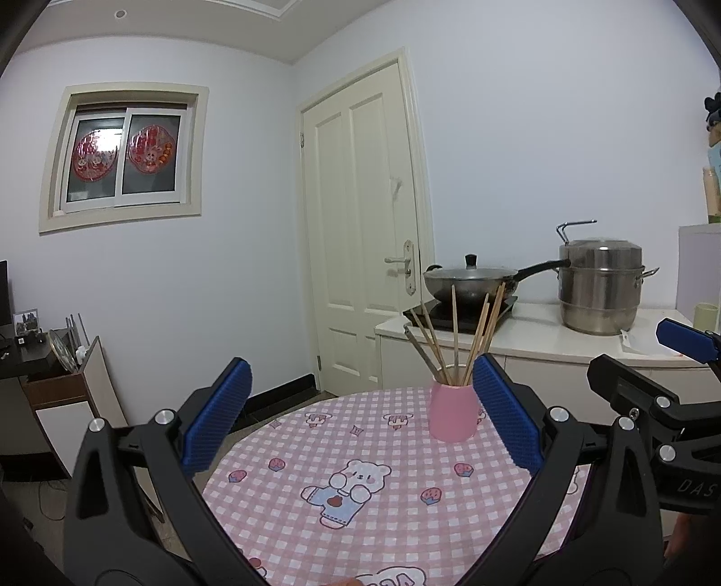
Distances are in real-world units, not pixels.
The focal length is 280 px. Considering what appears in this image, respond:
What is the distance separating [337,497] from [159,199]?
166.4 cm

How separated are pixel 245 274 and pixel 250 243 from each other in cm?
19.7

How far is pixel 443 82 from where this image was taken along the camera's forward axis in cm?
102.5

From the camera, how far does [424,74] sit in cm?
107.3

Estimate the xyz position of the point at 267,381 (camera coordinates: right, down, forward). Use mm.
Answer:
(-640, 693, 1705)

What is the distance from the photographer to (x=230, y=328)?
1.527 meters

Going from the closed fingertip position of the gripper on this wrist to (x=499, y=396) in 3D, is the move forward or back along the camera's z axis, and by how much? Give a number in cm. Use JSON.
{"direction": "back", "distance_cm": 4.2}

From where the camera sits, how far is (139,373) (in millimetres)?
1085

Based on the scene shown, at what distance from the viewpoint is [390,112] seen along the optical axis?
124.5 centimetres

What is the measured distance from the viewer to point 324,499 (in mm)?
277

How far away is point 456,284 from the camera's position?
75.5cm

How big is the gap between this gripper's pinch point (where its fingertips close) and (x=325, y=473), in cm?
32.3

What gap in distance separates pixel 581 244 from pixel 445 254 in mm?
643

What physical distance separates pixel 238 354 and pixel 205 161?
1196 millimetres

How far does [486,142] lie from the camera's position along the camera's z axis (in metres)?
0.966

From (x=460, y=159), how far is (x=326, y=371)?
5.116ft

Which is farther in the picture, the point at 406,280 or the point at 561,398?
the point at 406,280

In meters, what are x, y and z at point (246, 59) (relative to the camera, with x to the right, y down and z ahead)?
(-0.847, -1.595, 1.432)

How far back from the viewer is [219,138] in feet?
4.630

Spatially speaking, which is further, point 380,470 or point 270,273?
point 270,273

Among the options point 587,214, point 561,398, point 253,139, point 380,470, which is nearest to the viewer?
point 380,470

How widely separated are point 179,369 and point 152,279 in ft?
1.739

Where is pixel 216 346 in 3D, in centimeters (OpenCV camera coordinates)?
(-86.7, 40.4, 145.7)

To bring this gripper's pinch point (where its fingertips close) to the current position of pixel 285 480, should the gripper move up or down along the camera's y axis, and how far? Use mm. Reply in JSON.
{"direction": "down", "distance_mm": 254}

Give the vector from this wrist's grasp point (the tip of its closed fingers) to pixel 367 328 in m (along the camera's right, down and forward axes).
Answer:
(0.026, 0.250, 1.424)

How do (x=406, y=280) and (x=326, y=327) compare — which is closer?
(x=406, y=280)

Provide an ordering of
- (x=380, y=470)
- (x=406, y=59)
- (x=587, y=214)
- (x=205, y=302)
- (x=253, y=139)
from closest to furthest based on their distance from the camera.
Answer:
(x=380, y=470), (x=587, y=214), (x=406, y=59), (x=205, y=302), (x=253, y=139)
